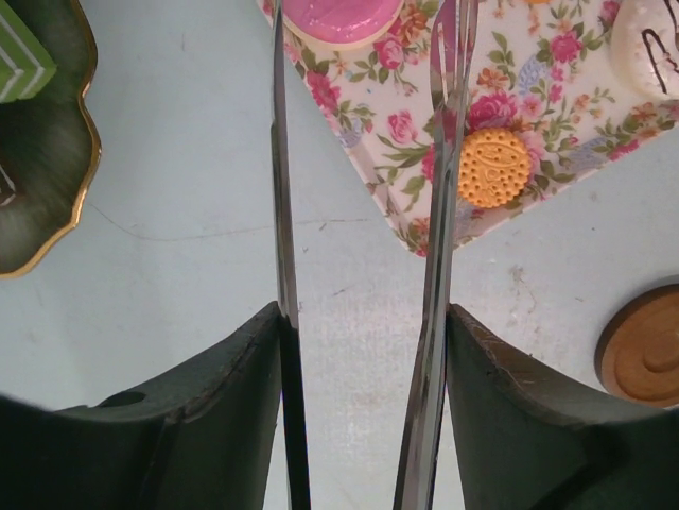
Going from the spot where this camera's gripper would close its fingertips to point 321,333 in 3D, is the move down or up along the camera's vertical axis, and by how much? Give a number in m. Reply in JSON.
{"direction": "down", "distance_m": 0.037}

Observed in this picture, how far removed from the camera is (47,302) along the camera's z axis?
307 millimetres

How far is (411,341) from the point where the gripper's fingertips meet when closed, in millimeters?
190

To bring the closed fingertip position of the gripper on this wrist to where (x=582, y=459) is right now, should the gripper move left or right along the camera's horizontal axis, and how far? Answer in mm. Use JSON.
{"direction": "right", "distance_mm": 19}

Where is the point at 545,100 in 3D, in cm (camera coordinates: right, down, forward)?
(12.3, -9.2, 26.2)

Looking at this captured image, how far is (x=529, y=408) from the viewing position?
0.068m

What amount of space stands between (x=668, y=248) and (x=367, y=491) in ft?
1.001

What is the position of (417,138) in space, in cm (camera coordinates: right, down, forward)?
(4.7, -6.9, 26.9)

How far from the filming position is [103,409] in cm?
6.9

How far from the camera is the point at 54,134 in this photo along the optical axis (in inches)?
9.64

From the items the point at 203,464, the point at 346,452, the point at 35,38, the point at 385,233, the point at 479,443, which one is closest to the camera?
the point at 203,464

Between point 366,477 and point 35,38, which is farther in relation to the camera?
point 366,477

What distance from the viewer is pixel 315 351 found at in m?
0.329

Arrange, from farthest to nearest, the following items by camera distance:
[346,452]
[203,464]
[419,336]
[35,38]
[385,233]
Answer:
[346,452] → [419,336] → [385,233] → [35,38] → [203,464]

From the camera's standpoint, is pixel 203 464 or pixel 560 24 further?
pixel 560 24

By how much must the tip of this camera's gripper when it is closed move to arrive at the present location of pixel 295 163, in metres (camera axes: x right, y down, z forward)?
(-0.035, -0.073, 0.127)

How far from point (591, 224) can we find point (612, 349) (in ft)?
0.333

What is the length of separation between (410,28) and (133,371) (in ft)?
0.943

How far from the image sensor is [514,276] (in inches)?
12.21

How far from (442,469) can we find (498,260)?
19.4cm

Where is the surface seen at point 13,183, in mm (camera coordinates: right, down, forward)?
(-168, -37, 248)

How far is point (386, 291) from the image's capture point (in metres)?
0.311

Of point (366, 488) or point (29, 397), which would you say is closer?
point (29, 397)

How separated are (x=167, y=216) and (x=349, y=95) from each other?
132 mm

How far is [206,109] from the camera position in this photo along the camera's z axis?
10.37 inches

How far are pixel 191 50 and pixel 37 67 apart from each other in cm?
7.1

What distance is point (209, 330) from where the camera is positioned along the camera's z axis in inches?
12.56
